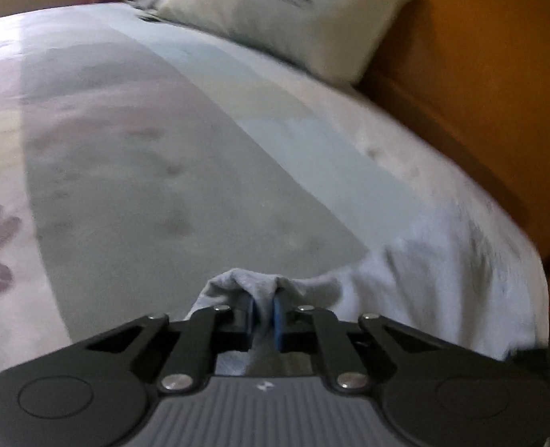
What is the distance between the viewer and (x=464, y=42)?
491mm

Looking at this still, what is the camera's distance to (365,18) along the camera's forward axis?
52.4 cm

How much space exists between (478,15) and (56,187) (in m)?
0.83

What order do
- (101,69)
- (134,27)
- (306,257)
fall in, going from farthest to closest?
(134,27) > (101,69) > (306,257)

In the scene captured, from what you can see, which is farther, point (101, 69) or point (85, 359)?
point (101, 69)

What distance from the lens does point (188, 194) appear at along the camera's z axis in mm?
228

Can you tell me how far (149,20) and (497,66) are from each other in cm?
92.0

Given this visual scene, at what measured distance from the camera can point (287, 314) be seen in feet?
0.35

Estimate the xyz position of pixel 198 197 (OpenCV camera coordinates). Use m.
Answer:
(-0.060, -0.021, 0.230)

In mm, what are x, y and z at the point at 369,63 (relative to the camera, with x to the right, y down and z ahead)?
(245, -407, 655)

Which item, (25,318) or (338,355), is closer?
(338,355)

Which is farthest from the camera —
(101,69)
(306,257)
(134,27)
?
(134,27)

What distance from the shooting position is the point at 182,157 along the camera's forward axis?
0.26 metres

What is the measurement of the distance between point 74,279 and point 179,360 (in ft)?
0.40

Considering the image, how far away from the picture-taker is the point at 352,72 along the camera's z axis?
1.947 ft

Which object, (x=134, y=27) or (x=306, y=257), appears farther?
(x=134, y=27)

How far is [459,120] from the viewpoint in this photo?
0.56m

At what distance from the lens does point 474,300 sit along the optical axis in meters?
0.24

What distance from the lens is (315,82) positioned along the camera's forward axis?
584mm

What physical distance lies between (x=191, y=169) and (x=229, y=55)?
40.8 centimetres

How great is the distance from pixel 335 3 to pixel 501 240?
578 mm

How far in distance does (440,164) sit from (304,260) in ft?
1.52

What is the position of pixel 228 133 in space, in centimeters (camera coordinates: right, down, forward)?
(-5.1, -9.8, 31.3)
